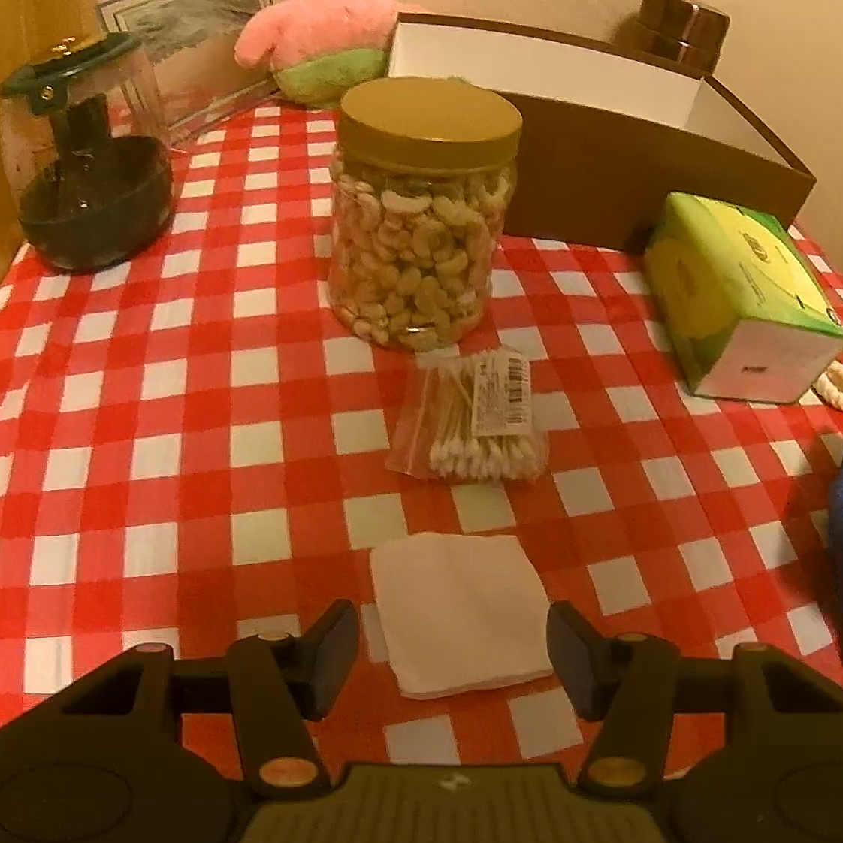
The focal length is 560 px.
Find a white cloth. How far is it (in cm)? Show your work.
Location: (461, 605)
Opposite edges: (381, 622), (546, 596)
Apparent size = √((546 − 381)² + (622 − 596)²) = 167 px
Real size ≈ 7.6 cm
Depth = focal length × real size / apparent size = 560 × 7.6 / 167 = 25.5 cm
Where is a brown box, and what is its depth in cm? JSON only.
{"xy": [620, 130], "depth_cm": 31.8}
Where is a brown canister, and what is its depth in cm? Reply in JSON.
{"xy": [424, 154], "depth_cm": 22.3}
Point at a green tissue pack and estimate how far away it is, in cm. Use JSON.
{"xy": [753, 327], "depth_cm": 28.4}
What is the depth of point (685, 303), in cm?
33.8
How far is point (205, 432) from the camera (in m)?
0.281
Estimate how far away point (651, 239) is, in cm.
37.7
